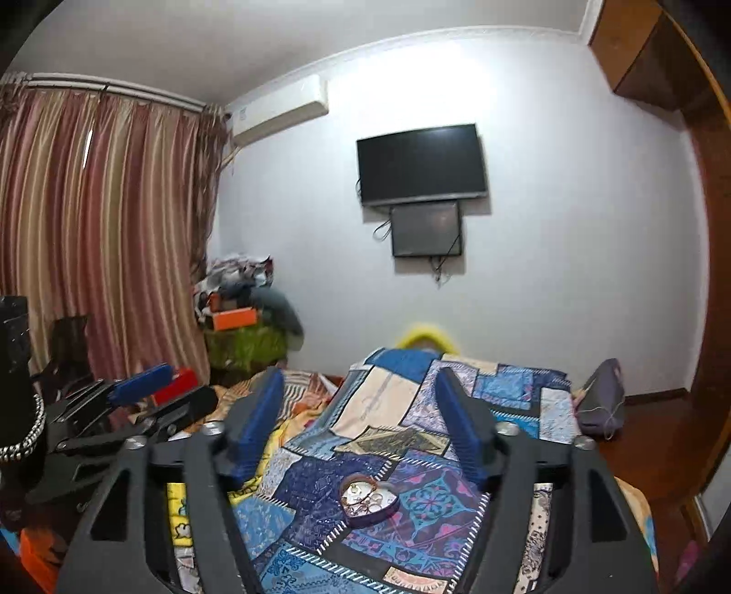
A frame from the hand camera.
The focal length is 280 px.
Operator: How far are the point at <340, 67> and the point at <159, 289> from each other in cm?
Robot: About 203 centimetres
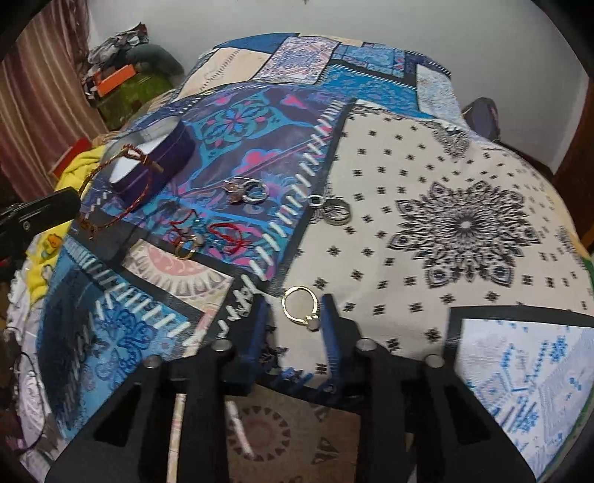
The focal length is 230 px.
Operator: How far are the point at <101, 188> and the point at <406, 208> from each other in cm?
Robot: About 31 centimetres
